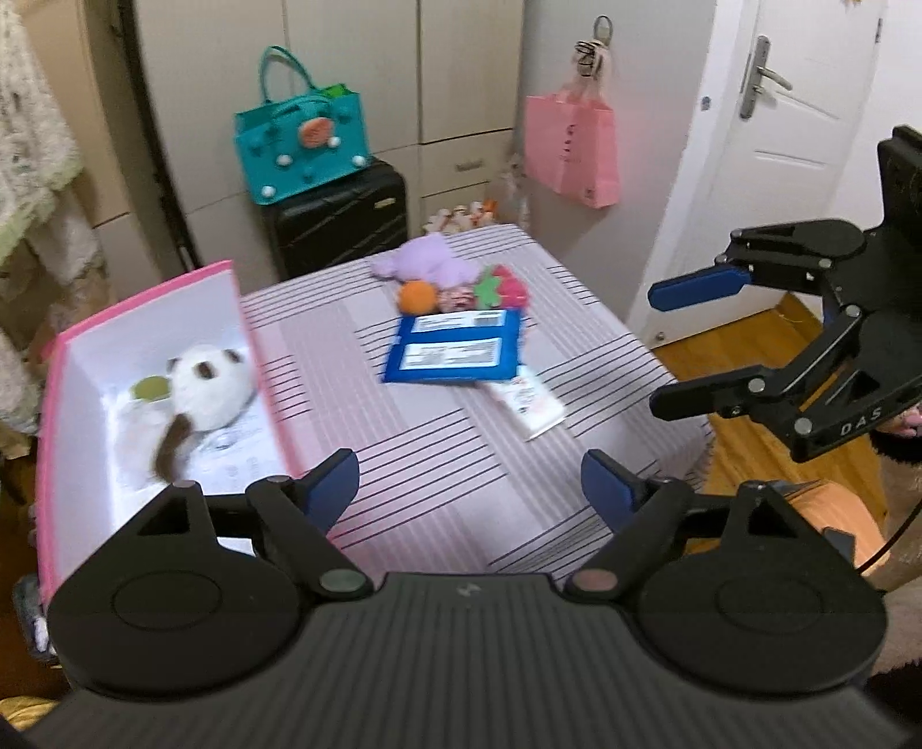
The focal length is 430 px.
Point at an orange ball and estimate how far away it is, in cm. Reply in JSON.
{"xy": [417, 295], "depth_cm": 43.7}
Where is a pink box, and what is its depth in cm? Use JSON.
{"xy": [144, 300], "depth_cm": 31.5}
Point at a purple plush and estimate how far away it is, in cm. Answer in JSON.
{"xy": [420, 263], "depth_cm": 47.6}
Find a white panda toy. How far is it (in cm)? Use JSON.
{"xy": [211, 378], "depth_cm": 31.4}
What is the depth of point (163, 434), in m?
0.290
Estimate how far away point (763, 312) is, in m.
1.507
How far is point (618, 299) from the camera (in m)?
1.158
